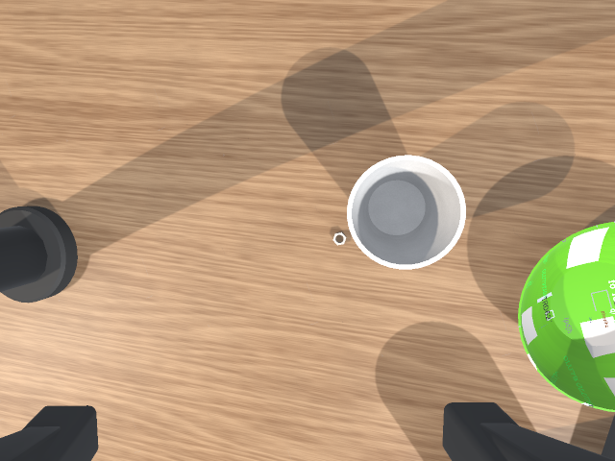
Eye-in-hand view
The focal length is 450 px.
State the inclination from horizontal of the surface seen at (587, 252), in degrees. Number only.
43
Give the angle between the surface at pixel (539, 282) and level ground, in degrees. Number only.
46
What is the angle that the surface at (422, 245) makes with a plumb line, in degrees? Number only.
8
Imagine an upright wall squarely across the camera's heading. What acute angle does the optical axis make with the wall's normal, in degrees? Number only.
81
